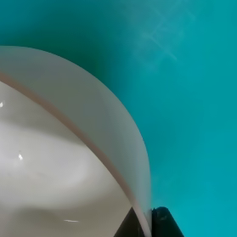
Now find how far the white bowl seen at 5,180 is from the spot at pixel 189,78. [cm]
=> 12.0 centimetres
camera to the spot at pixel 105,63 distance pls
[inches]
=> 6.3 inches
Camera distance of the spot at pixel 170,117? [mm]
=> 169 millimetres
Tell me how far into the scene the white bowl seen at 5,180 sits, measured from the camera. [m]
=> 0.159 metres
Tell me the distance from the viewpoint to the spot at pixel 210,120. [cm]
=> 17.1 centimetres
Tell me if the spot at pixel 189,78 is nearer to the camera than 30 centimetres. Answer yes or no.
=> Yes
